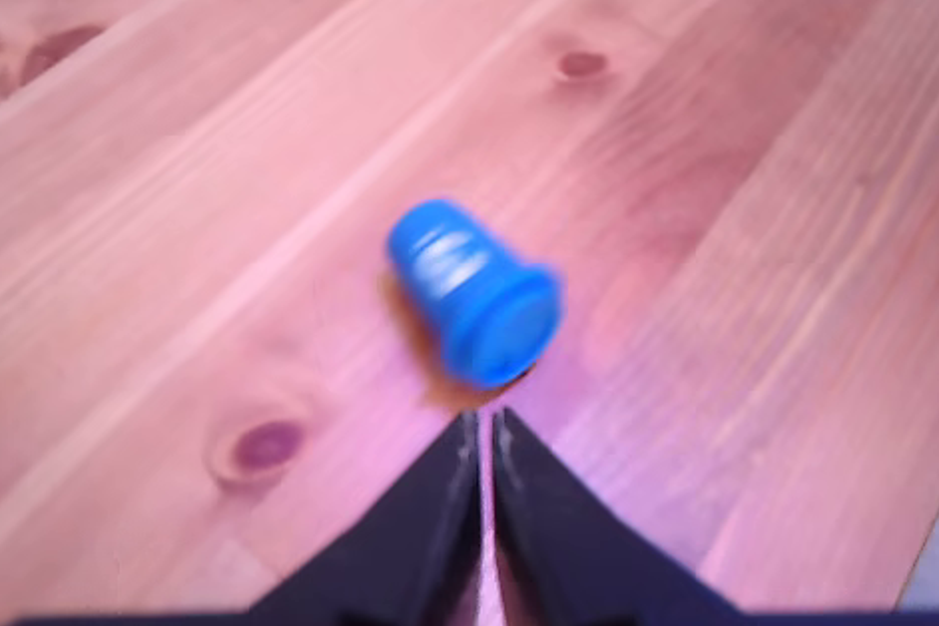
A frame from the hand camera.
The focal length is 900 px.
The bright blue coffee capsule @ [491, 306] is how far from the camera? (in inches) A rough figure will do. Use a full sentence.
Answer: From where the picture was taken, the bright blue coffee capsule @ [491, 306] is about 8 in away.
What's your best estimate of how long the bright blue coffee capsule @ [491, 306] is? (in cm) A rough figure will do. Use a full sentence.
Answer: Along its longest axis, the bright blue coffee capsule @ [491, 306] measures 5 cm.
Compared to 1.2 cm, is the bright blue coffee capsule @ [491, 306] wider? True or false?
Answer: true
